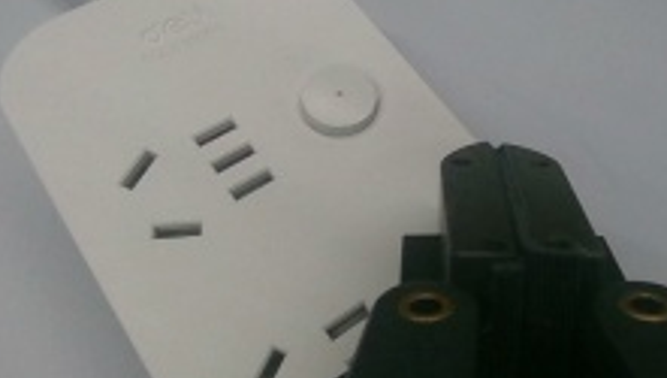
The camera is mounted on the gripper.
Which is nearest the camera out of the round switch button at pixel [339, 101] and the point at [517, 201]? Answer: the point at [517, 201]
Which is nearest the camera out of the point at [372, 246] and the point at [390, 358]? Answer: the point at [390, 358]
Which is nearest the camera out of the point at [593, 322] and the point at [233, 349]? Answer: the point at [593, 322]
